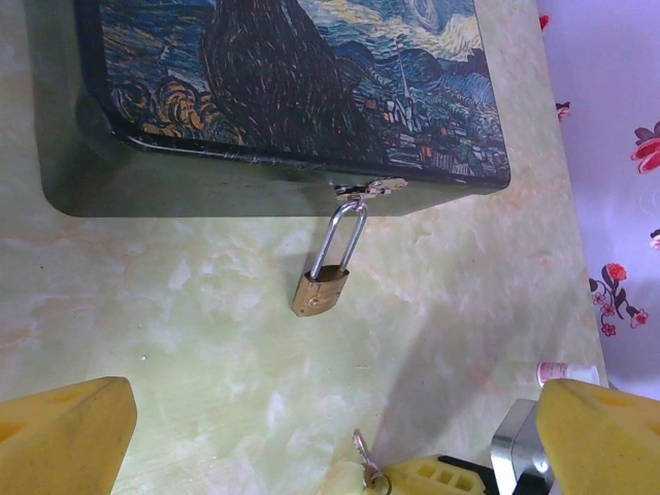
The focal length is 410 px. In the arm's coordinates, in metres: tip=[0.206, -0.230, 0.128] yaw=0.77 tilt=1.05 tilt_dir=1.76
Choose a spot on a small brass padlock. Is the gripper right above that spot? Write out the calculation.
Small brass padlock: pixel (320, 289)
Spot straight below the gripper: (153, 370)
Gap right in the picture ≈ 0.074 m
Gap up in the picture ≈ 0.044 m
Picture right, in the arm's axes = (cos(yaw), sin(yaw)) = (cos(0.77), sin(0.77)) = (0.718, 0.696)
Picture up, in the arm's axes = (-sin(yaw), cos(yaw)) = (-0.696, 0.718)
Move = gap right × picture right + gap up × picture up = 0.074 × (0.718, 0.696) + 0.044 × (-0.696, 0.718) = (0.023, 0.083) m
Target = tip + move = (0.206, -0.230) + (0.023, 0.083) = (0.229, -0.147) m
Length of the move = √(0.023² + 0.083²) = 0.086 m
Lined up (within 0.02 m)? 0.086 ≥ 0.02, so no
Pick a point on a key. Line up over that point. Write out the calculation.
Key: pixel (361, 451)
Spot straight below the gripper: (153, 370)
Gap right in the picture ≈ 0.132 m
Gap up in the picture ≈ -0.045 m
Picture right, in the arm's axes = (cos(yaw), sin(yaw)) = (cos(0.77), sin(0.77)) = (0.718, 0.696)
Picture up, in the arm's axes = (-sin(yaw), cos(yaw)) = (-0.696, 0.718)
Move = gap right × picture right + gap up × picture up = 0.132 × (0.718, 0.696) + (-0.045) × (-0.696, 0.718) = (0.126, 0.060) m
Target = tip + move = (0.206, -0.230) + (0.126, 0.060) = (0.332, -0.170) m
Length of the move = √(0.126² + 0.060²) = 0.140 m
Lined up to begin with (within 0.02 m)? 0.140 ≥ 0.02, so no
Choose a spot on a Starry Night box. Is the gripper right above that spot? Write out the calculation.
Starry Night box: pixel (277, 83)
Spot straight below the gripper: (153, 370)
Gap right in the picture ≈ -0.002 m
Gap up in the picture ≈ 0.097 m
Picture right, in the arm's axes = (cos(yaw), sin(yaw)) = (cos(0.77), sin(0.77)) = (0.718, 0.696)
Picture up, in the arm's axes = (-sin(yaw), cos(yaw)) = (-0.696, 0.718)
Move = gap right × picture right + gap up × picture up = -0.002 × (0.718, 0.696) + 0.097 × (-0.696, 0.718) = (-0.069, 0.068) m
Target = tip + move = (0.206, -0.230) + (-0.069, 0.068) = (0.137, -0.162) m
Length of the move = √((-0.069)² + 0.068²) = 0.097 m
Lined up (within 0.02 m)? 0.097 ≥ 0.02, so no
